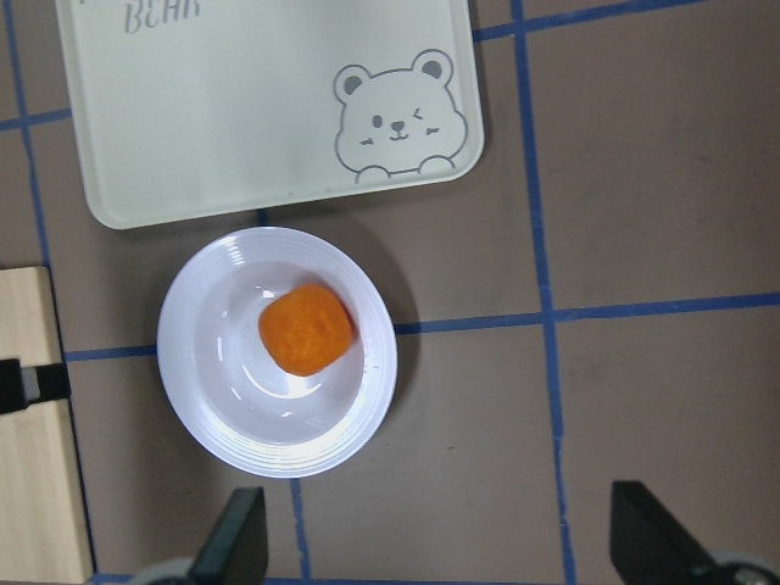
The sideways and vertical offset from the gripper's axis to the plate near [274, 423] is 12 cm to the left and 10 cm down.
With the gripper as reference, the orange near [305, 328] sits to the left.
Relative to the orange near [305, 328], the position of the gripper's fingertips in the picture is lower.
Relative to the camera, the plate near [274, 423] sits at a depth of 52 cm.
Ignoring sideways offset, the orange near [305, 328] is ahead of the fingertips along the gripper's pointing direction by 29 cm.
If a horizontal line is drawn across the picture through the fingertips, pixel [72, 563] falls below it.
